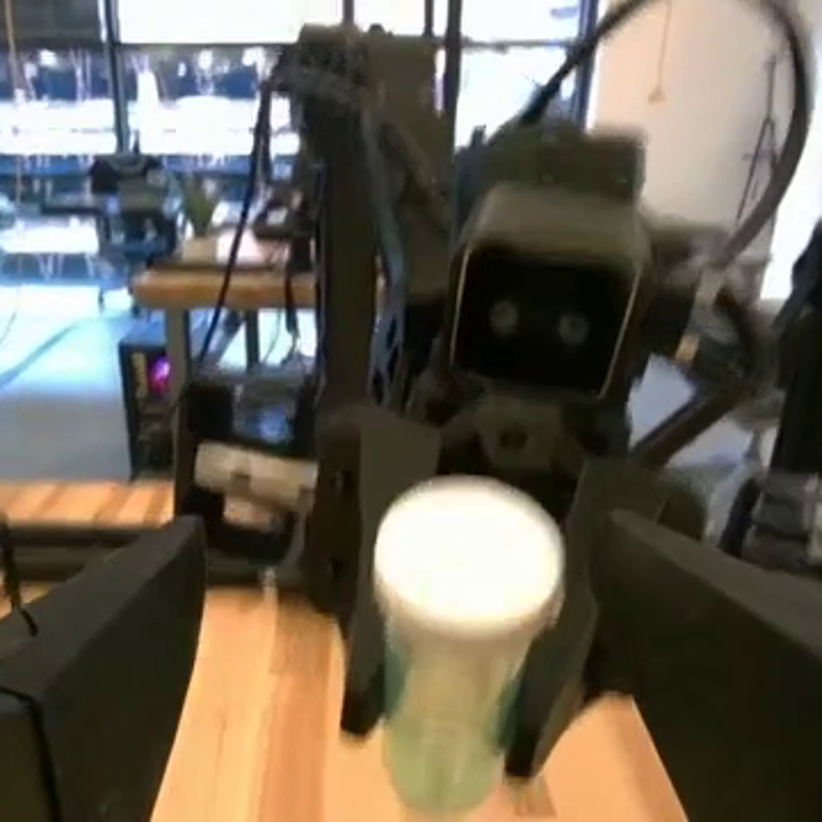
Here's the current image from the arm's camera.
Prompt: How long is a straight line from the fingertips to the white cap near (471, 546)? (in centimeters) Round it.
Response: approximately 1 cm

